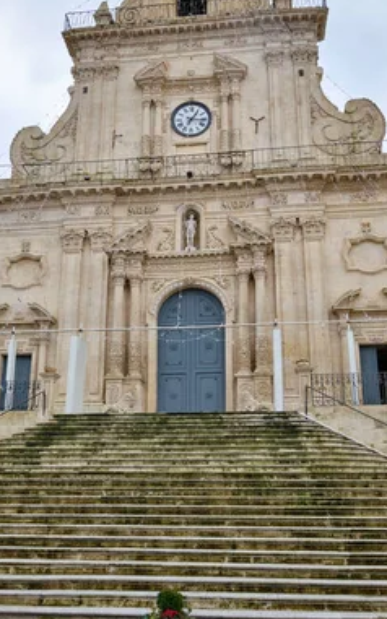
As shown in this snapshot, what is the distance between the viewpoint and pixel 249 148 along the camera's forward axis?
2121cm

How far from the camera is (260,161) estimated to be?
20.9 metres

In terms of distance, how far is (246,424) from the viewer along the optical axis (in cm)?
1384

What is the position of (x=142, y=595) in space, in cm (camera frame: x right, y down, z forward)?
(-60, 335, 732)

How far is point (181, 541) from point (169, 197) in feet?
45.8

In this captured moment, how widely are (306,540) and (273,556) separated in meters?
0.61

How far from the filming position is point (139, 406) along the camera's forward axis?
1857 centimetres

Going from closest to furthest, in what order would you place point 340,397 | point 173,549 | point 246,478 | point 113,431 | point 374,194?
point 173,549 < point 246,478 < point 113,431 < point 340,397 < point 374,194

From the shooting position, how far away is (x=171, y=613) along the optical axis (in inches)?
214

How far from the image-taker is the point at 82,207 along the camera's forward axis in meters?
20.8

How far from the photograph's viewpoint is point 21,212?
21313 mm

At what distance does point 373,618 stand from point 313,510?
8.50ft

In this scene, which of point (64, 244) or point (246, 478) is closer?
point (246, 478)

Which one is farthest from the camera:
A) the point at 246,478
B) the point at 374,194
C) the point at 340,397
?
the point at 374,194

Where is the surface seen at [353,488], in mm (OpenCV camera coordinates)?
(2571, 2869, 9976)

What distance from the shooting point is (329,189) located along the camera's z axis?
20053 millimetres

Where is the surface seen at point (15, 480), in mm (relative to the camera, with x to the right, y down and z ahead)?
(-3103, 2978, 10954)

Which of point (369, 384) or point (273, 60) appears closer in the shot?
point (369, 384)

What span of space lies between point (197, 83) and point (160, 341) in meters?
9.45

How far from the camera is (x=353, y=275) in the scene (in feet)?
62.8

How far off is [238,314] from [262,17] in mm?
10973

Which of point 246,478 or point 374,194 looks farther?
point 374,194

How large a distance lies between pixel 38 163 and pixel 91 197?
3098mm
